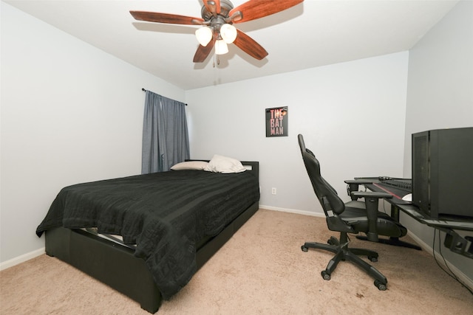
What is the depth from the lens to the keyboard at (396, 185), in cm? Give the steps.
Edges: (378, 182), (411, 185)
Actual size across the view ≈ 34.1 cm
Apparent size = sqrt((411 - 378)^2 + (185 - 182)^2) = 33 px
Focal length ≈ 170 px
Distance = focal length * actual size / apparent size = 170 * 34.1 / 33 = 175.7 cm
